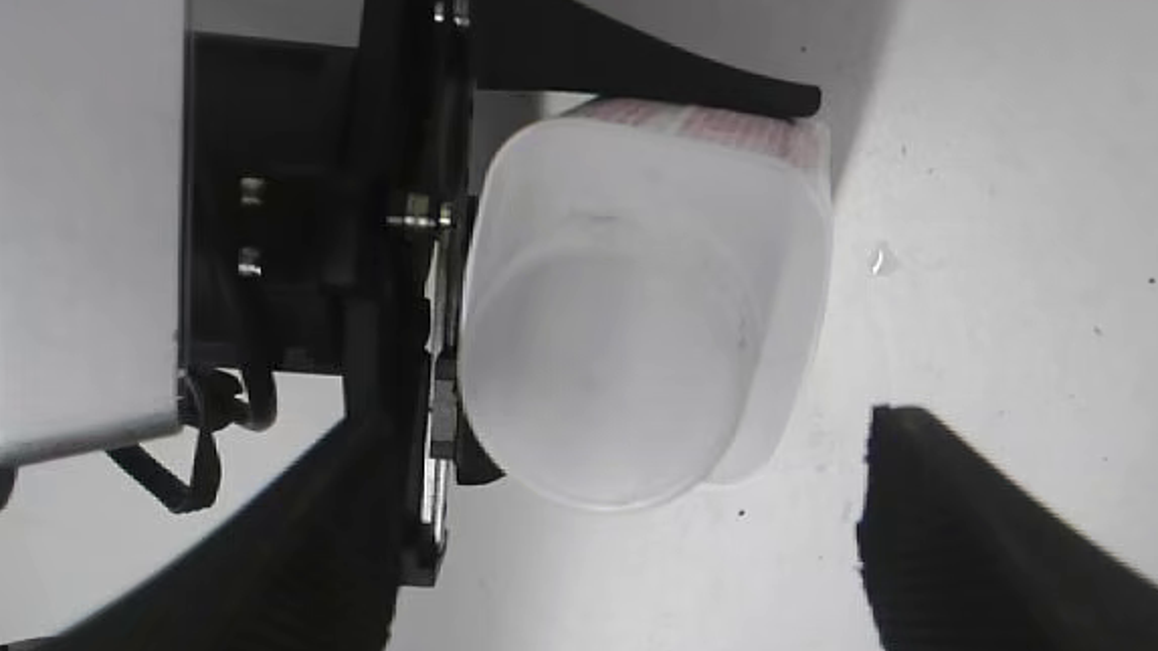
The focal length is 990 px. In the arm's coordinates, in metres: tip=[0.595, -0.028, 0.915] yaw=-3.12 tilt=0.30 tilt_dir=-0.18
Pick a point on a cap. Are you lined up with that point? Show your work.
Cap: pixel (609, 360)
Spot straight below the gripper: (655, 443)
Gap right in the image: about -0.006 m
Gap up in the image: about 0.010 m
Image right, in the arm's axes = (cos(yaw), sin(yaw)) = (cos(-3.12), sin(-3.12)) = (-1.000, -0.022)
Image up, in the arm's axes = (-sin(yaw), cos(yaw)) = (0.022, -1.000)
Move = gap right * image right + gap up * image up = -0.006 * (-1.000, -0.022) + 0.010 * (0.022, -1.000) = (0.006, -0.010) m
New position = tip + move = (0.595, -0.028) + (0.006, -0.010) = (0.601, -0.038) m
Distance to move = sqrt(0.006^2 + (-0.010)^2) = 0.012 m
Lined up (within 0.02 m)? 0.012 < 0.02, so yes
